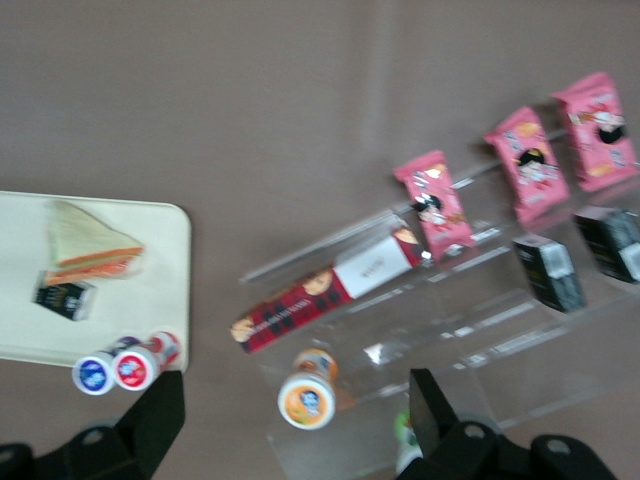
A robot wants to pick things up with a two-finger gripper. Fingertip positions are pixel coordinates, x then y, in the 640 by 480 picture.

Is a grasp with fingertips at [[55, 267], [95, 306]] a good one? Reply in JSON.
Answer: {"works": true}

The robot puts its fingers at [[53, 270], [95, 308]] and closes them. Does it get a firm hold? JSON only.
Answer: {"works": true}

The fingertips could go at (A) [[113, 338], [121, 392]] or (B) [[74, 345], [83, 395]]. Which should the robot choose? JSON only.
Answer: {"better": "A", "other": "misses"}

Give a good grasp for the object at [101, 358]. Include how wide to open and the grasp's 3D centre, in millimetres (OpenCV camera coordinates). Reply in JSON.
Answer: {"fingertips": [[122, 335], [143, 391]], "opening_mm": 85, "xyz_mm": [-267, 173, 535]}

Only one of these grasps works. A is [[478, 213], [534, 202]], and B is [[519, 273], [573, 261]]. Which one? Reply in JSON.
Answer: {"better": "B", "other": "misses"}

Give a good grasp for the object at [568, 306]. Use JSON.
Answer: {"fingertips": [[512, 275], [582, 266]]}

